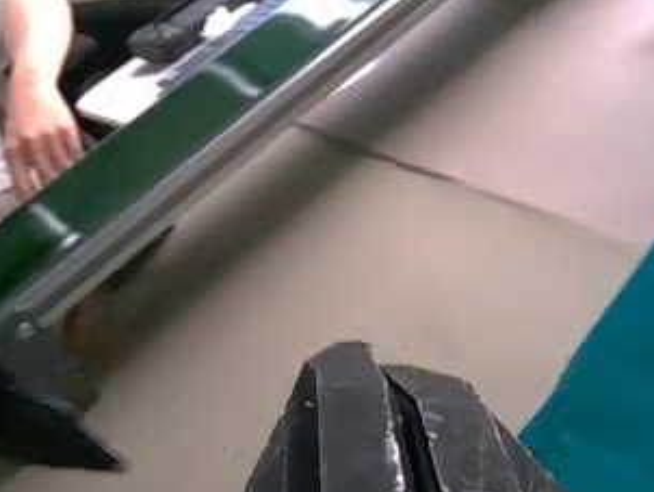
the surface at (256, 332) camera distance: 0.418 m.
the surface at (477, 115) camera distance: 0.492 m.
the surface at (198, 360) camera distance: 0.419 m.
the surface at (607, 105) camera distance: 0.448 m.
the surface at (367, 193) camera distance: 0.475 m.
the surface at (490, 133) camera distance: 0.473 m.
